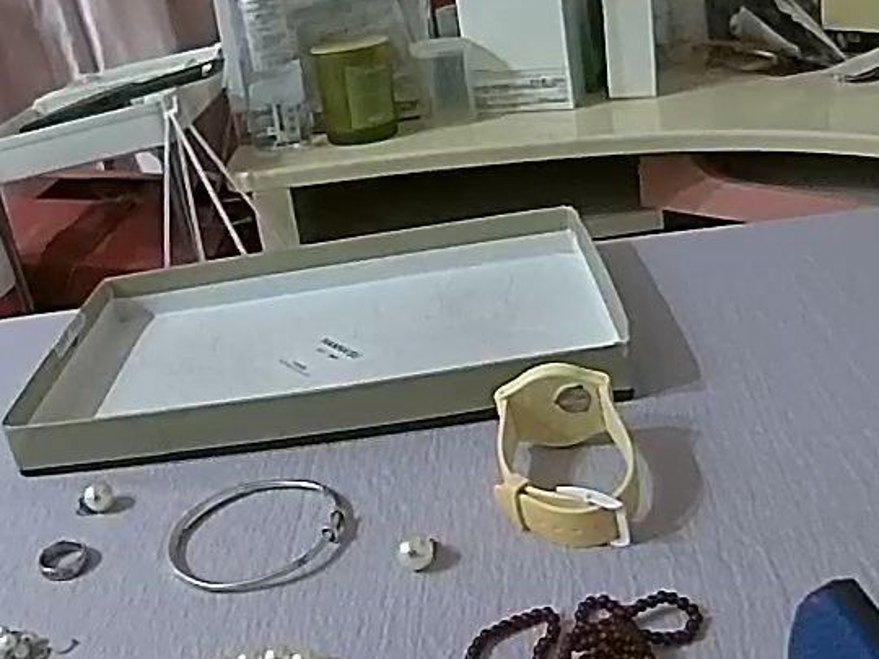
Operator: Does the yellow watch near (562, 402) fit in 4.9 inches of space side to side? Yes or no?
Robot: Yes
Operator: Which is nearer to the camera, would you say: the shallow grey tray near (399, 329) or the yellow watch near (562, 402)? Tell me briefly.
Robot: The yellow watch, it seems.
Operator: From the shallow grey tray near (399, 329), how far is the yellow watch near (562, 402)? Measure in inches. Tell me briefly.
Robot: Best guess: 6.2 inches.
